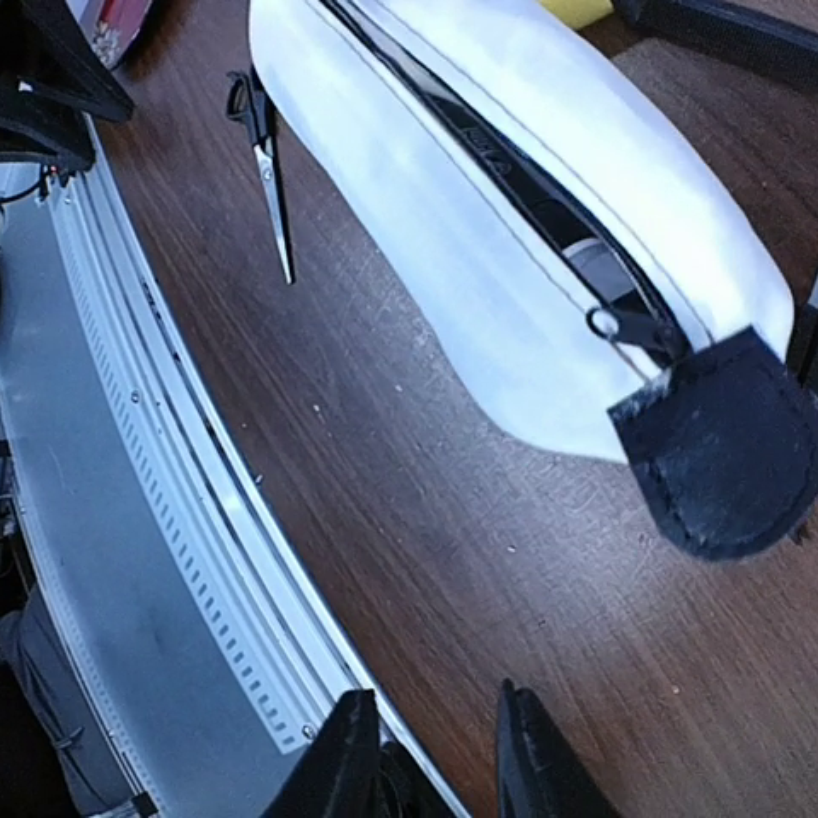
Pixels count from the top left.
The forward distance from the fingertips along the gripper's pointing direction to the black comb near (777, 50) is 0.125 m.
To center on the black comb near (777, 50), the arm must translate right.
In image space, the end effector points at the black comb near (777, 50) after moving up.
